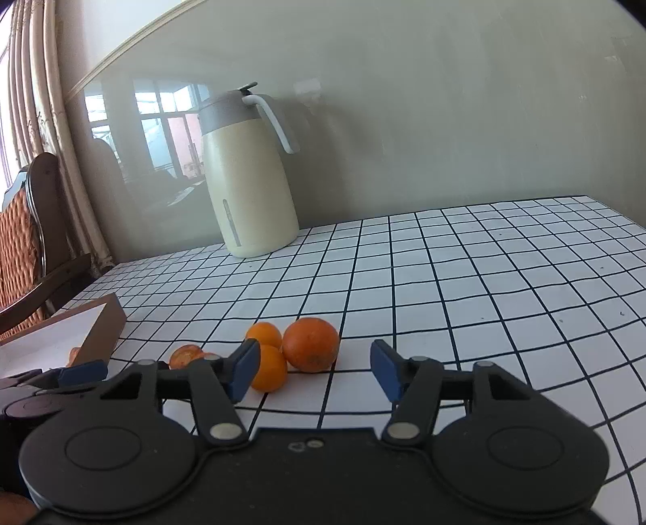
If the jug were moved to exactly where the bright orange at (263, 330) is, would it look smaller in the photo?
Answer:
No.
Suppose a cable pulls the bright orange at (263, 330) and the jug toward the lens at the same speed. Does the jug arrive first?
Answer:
No.
